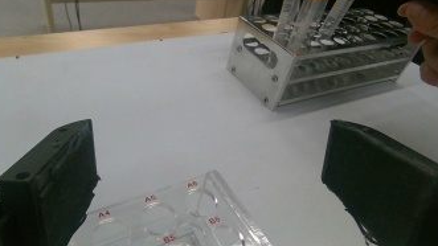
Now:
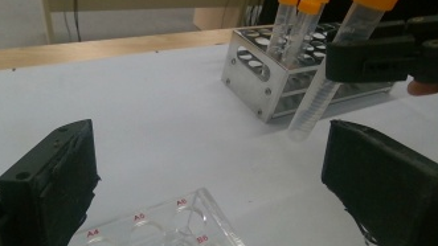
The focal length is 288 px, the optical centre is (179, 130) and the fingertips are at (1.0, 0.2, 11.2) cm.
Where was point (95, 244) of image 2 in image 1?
[107, 224]
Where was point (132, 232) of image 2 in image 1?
[144, 213]
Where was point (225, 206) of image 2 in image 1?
[236, 190]
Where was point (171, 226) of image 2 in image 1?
[182, 208]
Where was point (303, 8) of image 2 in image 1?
out of view
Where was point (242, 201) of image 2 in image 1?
[251, 187]
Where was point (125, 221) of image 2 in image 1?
[136, 202]
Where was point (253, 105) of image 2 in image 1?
[259, 92]
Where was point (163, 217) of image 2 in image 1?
[174, 199]
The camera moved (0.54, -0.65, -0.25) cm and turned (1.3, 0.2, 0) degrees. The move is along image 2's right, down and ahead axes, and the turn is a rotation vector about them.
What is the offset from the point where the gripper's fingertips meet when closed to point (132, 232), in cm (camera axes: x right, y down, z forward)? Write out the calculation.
Match in image 1: (144, 213)
Lens distortion: small
Corrected for the turn = (144, 213) rotated by (-1.3, -0.2, 0) degrees = (143, 220)
Shift in y = 220 - 232 = -12 px
Pixels from centre = 220 - 130 = 90 px
Depth = (focal length · move down - pixels from centre · move ahead) / shift = (288 · (-0.65) - 90 · (-0.25)) / (-12) = (-187.2 - (-22.5)) / (-12) = -164.7 / (-12) = 13.7 cm
Right of the camera = (x - centre x) · depth / focal length = (132 - 179) · 13.7 / 288 = -2.2 cm
Down from the camera = (y - centre y) · depth / focal length = (232 - 130) · 13.7 / 288 = 4.9 cm
From the fingertips = (right, down, depth) - fingertips = (-2.2, 4.9, 13.7) - (1.0, 0.2, 11.2) = (-3.2, 4.7, 2.5) cm
If I closed now, would that point be between the fingertips? no
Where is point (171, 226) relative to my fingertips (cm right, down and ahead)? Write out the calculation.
Match in image 1: (182, 208)
Lens distortion: small
Corrected for the turn = (182, 208) rotated by (-1.3, -0.2, 0) degrees = (181, 215)
Shift in y = 215 - 226 = -11 px
Pixels from centre = 215 - 130 = 85 px
Depth = (focal length · move down - pixels from centre · move ahead) / shift = (288 · (-0.65) - 85 · (-0.25)) / (-11) = (-187.2 - (-21.25)) / (-11) = -165.95 / (-11) = 15.1 cm
Right of the camera = (x - centre x) · depth / focal length = (171 - 179) · 15.1 / 288 = -0.4 cm
Down from the camera = (y - centre y) · depth / focal length = (226 - 130) · 15.1 / 288 = 5.0 cm
From the fingertips = (right, down, depth) - fingertips = (-0.4, 5.0, 15.1) - (1.0, 0.2, 11.2) = (-1.4, 4.8, 3.9) cm
If I closed now, would that point be between the fingertips? no
